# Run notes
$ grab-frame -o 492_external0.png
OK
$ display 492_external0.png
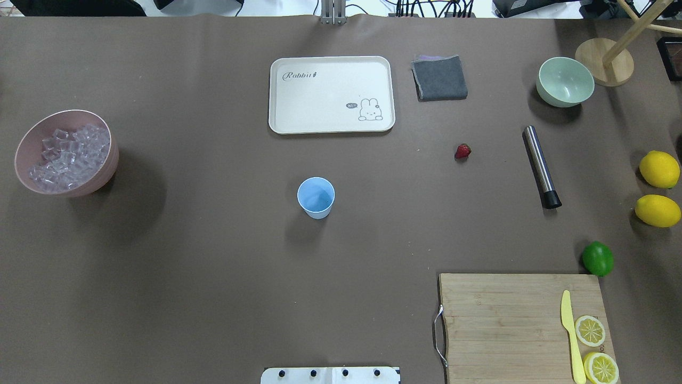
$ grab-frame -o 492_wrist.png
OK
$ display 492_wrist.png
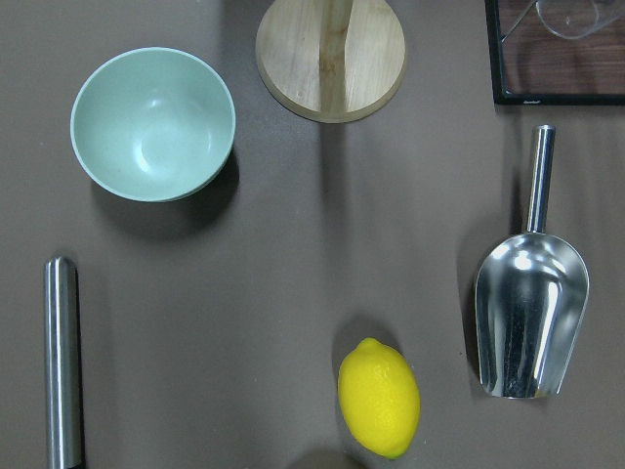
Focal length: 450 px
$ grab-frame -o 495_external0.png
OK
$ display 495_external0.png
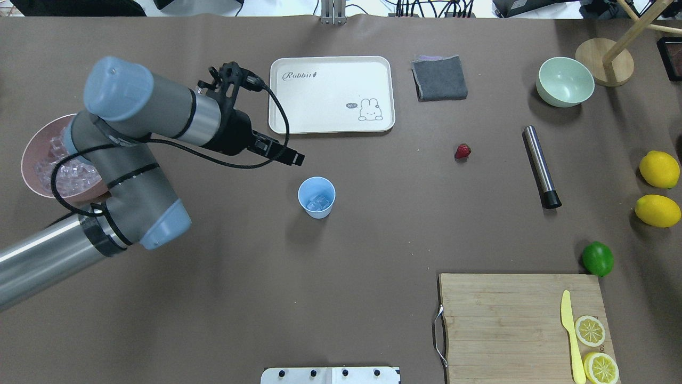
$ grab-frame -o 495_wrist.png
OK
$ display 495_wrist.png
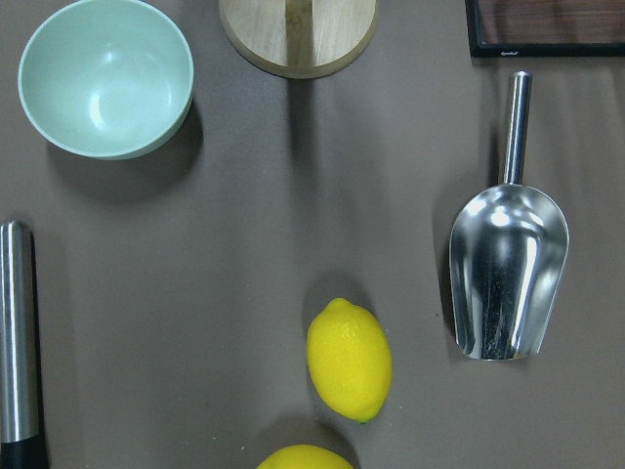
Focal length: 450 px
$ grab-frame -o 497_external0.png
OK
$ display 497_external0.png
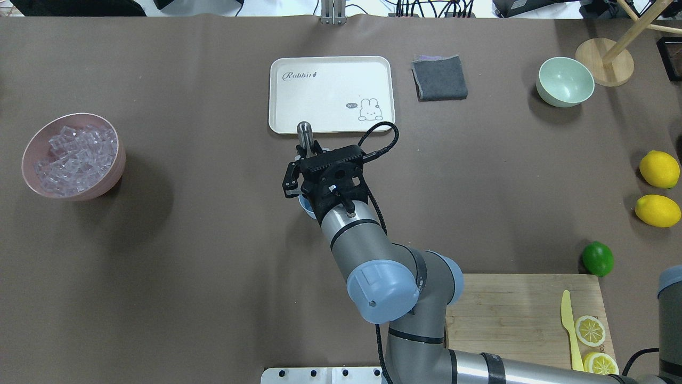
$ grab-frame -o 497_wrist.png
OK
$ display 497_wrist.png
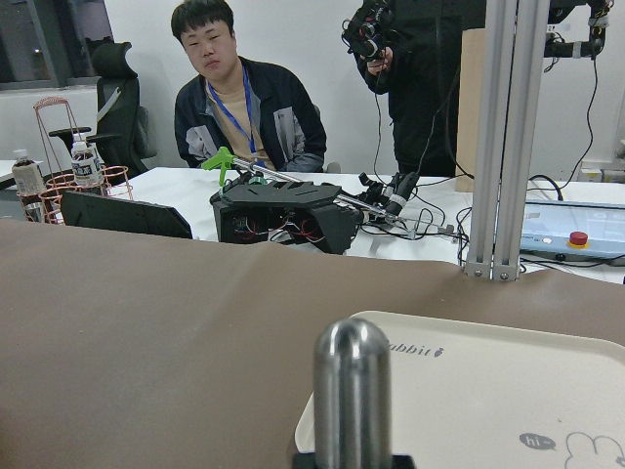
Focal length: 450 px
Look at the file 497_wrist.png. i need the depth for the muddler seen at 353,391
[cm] About 11 cm from the camera.
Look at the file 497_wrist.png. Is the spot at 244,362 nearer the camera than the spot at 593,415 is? No
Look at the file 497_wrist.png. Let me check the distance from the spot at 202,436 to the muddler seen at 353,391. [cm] Roughly 37 cm.
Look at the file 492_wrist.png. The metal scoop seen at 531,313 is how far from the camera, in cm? About 39 cm.
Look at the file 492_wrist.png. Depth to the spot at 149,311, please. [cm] 40 cm from the camera.
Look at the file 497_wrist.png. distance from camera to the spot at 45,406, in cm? Looks like 48 cm.
